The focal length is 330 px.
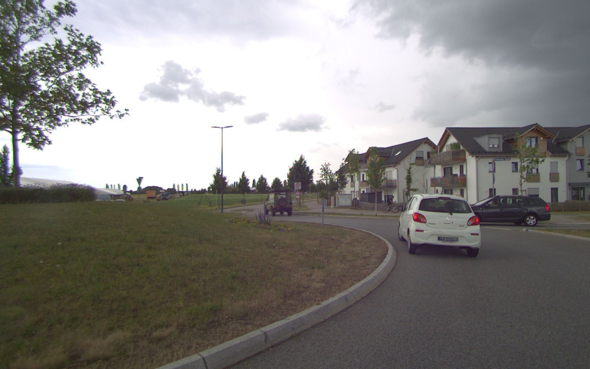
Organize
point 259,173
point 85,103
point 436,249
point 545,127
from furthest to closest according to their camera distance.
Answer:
1. point 259,173
2. point 545,127
3. point 85,103
4. point 436,249

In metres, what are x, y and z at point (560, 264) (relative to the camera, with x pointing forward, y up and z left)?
(6.53, -1.56, -5.41)

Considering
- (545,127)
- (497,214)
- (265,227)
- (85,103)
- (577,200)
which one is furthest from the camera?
(545,127)

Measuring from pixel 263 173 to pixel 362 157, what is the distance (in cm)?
2677

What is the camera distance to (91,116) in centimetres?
1320

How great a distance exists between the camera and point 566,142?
37.6m

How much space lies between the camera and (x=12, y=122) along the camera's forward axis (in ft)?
35.7

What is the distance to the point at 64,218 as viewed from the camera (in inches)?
266

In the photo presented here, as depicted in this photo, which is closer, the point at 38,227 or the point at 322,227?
the point at 38,227

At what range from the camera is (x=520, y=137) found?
37509 mm

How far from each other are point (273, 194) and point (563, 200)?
30252 millimetres

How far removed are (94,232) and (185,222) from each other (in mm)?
2162

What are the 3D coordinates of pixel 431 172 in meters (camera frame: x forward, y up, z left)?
(48.45, 1.65, -20.41)

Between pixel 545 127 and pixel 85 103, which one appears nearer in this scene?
pixel 85 103

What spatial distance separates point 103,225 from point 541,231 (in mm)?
14209

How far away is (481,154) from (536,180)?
717 cm

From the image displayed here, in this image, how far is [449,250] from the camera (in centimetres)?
748

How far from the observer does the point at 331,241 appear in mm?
8564

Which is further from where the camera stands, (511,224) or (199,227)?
(511,224)

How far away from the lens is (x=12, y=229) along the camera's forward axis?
574cm

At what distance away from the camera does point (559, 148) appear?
37178 millimetres

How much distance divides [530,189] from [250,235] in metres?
41.2

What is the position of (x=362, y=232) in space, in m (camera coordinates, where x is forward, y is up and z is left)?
(10.88, -1.54, -2.25)
